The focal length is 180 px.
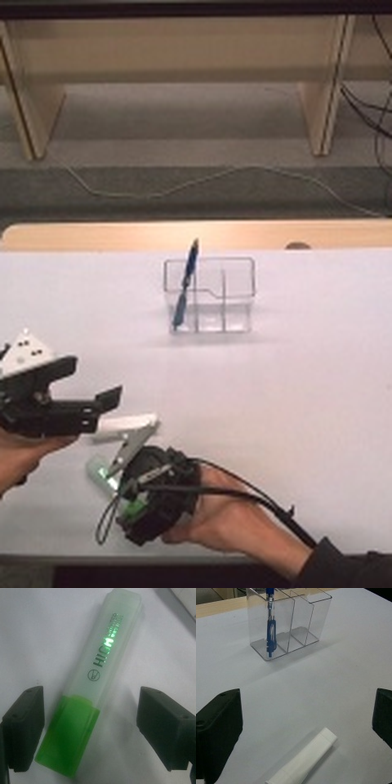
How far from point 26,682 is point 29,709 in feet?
0.159

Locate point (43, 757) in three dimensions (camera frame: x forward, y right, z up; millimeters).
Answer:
(93, -29, -39)

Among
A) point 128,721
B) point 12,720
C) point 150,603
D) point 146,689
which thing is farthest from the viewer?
point 150,603

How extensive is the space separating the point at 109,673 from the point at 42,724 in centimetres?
4.9

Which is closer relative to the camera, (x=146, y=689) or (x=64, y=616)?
(x=146, y=689)

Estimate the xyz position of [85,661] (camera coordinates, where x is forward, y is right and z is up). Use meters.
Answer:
(0.107, -0.008, 0.014)

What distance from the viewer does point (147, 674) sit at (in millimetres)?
120

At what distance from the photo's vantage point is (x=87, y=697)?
101mm

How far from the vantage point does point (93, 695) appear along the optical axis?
10.3 cm

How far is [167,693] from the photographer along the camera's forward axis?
0.118 m

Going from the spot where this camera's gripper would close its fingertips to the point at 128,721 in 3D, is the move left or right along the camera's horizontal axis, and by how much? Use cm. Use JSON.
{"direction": "right", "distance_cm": 2.4}

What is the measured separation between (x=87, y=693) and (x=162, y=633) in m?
0.069

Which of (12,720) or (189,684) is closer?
(12,720)

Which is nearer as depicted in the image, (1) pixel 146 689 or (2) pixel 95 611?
(1) pixel 146 689

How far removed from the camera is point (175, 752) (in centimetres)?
7.1

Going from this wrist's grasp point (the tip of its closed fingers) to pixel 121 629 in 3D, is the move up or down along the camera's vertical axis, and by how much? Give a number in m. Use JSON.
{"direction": "up", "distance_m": 0.041}

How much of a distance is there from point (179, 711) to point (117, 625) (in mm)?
65

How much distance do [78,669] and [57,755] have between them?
4.9cm

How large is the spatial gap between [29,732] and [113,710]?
5.8 centimetres

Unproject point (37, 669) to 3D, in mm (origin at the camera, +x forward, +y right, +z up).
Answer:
(114, -40, 11)

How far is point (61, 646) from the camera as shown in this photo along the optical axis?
0.119m

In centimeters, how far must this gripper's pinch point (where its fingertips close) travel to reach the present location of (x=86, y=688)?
1.2

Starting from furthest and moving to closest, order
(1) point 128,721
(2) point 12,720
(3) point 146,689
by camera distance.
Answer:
(1) point 128,721, (3) point 146,689, (2) point 12,720

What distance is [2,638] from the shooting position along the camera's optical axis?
11.7 cm

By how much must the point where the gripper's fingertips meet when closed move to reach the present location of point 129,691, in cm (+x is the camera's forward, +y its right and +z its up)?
(0.4, 2.6, 0.3)

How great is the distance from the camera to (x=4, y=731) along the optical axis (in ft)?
0.199

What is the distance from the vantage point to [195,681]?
4.79 inches
